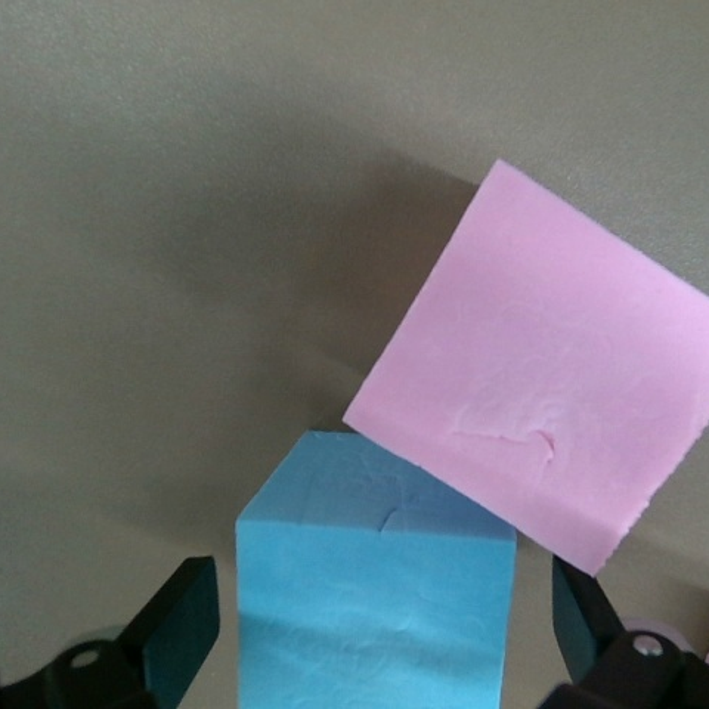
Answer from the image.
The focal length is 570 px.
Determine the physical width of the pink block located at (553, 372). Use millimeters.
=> Roughly 60 mm.
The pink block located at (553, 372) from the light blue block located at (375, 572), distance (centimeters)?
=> That's roughly 5.8 cm.
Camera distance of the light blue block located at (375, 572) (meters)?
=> Estimated at 0.124 m.
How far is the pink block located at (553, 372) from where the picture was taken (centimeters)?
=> About 11.0 cm.
